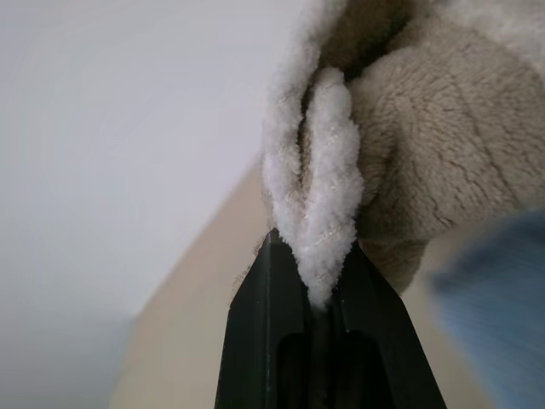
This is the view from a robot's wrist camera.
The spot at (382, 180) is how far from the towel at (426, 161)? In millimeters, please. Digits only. 10
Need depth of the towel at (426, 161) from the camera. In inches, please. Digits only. 2.9
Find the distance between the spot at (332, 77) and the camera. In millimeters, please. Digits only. 72
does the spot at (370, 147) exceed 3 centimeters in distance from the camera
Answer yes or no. yes
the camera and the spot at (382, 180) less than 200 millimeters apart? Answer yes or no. yes
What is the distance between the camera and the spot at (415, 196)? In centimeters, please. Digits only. 7.6
